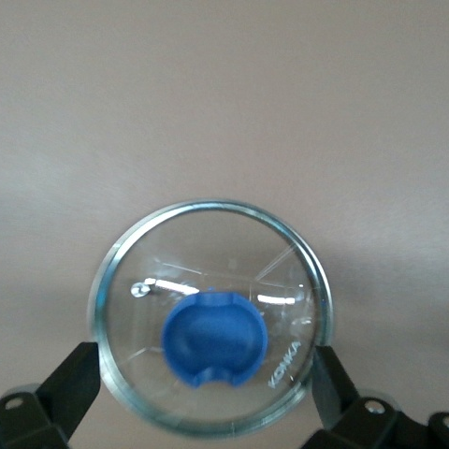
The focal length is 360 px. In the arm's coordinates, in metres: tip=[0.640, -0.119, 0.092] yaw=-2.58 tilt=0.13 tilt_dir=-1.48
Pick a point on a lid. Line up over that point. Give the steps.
Lid: pixel (218, 263)
Going straight down, the gripper lands at: (207, 334)
Gap right in the image ≈ 0.008 m
Gap up in the image ≈ 0.040 m
Image right, in the arm's axes = (cos(yaw), sin(yaw)) = (cos(-2.58), sin(-2.58)) = (-0.846, -0.533)
Image up, in the arm's axes = (-sin(yaw), cos(yaw)) = (0.533, -0.846)
Move = gap right * image right + gap up * image up = 0.008 * (-0.846, -0.533) + 0.040 * (0.533, -0.846) = (0.015, -0.038) m
New position = tip + move = (0.640, -0.119) + (0.015, -0.038) = (0.655, -0.157) m
Distance to move = sqrt(0.015^2 + (-0.038)^2) = 0.041 m
Lined up to begin with (within 0.02 m)? 0.041 >= 0.02, so no
